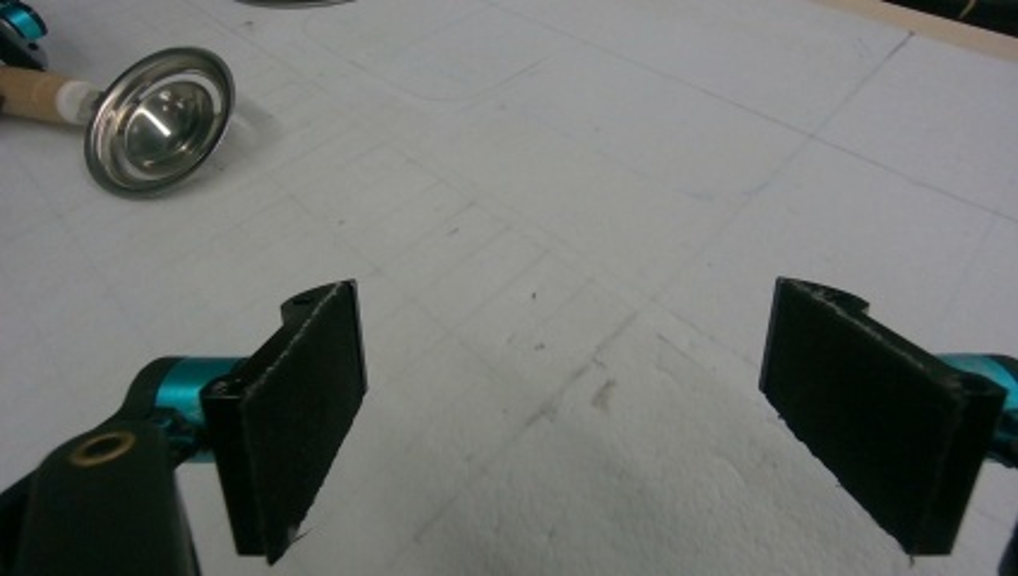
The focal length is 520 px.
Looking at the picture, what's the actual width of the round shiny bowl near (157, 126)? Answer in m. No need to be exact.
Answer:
The estimated width of the round shiny bowl near (157, 126) is 0.07 metres.
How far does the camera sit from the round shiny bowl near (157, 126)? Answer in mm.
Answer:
From the viewpoint of this photo, the round shiny bowl near (157, 126) is 226 millimetres away.
